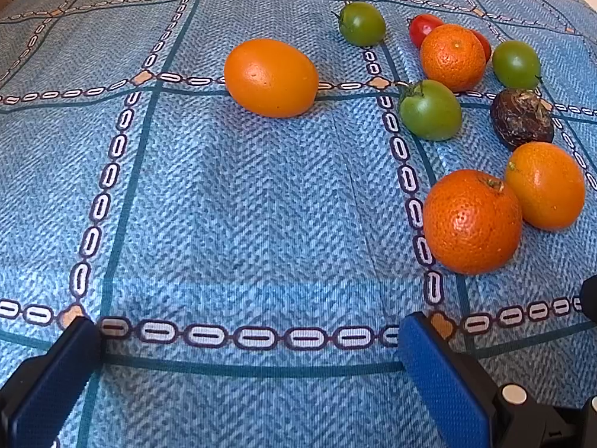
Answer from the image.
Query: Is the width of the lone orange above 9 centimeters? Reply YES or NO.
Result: NO
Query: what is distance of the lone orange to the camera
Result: 14.7 centimeters
